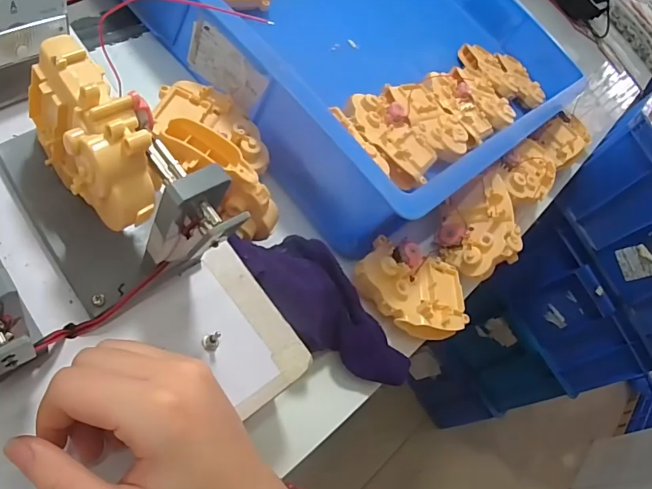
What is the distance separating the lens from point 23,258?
0.704 ft

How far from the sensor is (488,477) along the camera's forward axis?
1.292 meters

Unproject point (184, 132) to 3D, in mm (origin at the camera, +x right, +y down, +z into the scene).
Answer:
(-89, -74, 299)

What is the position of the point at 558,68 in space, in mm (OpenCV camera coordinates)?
(387, -301, 713)

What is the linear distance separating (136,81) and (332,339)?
0.286m

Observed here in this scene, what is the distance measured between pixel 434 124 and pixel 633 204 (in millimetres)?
450

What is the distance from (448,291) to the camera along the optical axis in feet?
1.325

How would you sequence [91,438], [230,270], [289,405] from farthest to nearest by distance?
1. [289,405]
2. [230,270]
3. [91,438]

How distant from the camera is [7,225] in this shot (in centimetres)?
21.7

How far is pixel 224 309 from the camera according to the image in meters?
0.258

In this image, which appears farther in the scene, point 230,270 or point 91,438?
point 230,270

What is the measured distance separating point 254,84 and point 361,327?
0.678ft

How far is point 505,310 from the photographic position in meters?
0.959

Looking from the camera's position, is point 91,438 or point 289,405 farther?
point 289,405

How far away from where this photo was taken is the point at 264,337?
260 mm

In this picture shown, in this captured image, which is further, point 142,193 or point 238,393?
point 238,393

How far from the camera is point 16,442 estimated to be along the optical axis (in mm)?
143

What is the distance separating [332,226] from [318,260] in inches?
2.10

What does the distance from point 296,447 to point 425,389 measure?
3.354 ft

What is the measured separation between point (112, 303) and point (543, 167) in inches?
17.80

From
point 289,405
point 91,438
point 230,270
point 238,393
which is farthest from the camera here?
point 289,405

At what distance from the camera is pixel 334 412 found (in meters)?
0.335

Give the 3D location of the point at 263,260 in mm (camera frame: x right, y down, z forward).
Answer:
(-38, 9, 295)
